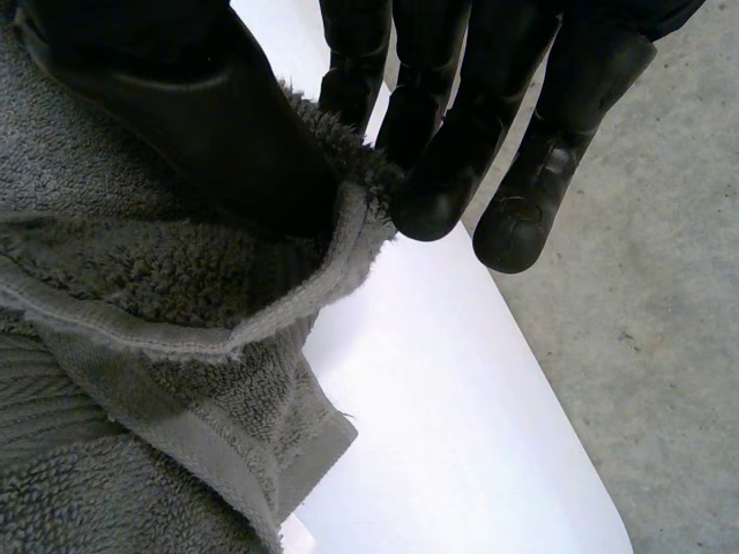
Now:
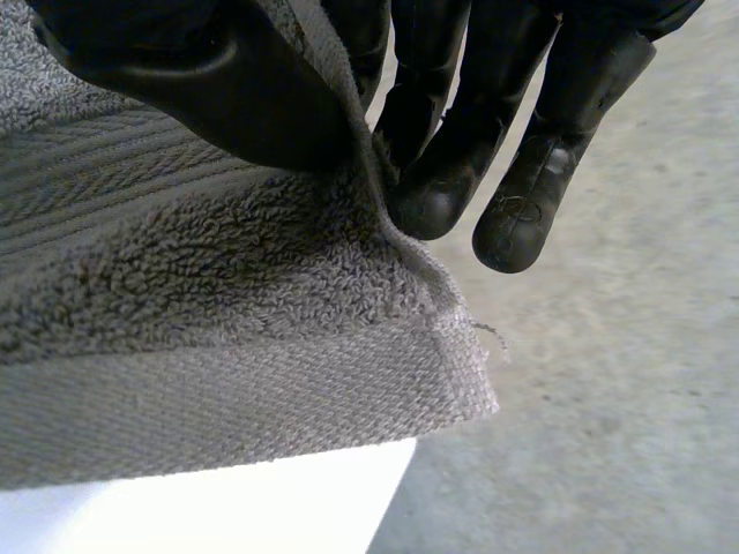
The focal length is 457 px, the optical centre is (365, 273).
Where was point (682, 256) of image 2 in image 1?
out of view
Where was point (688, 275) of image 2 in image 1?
out of view
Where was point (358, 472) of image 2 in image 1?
out of view
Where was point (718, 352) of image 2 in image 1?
out of view
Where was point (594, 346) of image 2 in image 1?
out of view
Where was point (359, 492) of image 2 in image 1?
out of view
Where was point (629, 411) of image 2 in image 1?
out of view
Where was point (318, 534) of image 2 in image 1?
out of view
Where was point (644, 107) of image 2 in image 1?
out of view
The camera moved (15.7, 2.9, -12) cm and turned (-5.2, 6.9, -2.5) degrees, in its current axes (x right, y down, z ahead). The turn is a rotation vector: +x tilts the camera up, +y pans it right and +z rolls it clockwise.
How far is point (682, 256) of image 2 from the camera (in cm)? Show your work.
Match in image 1: out of view, so can't triangulate
Depth by eye ≈ 54.6 cm
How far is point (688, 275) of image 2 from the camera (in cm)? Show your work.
Match in image 1: out of view, so can't triangulate
Depth by eye ≈ 54.8 cm
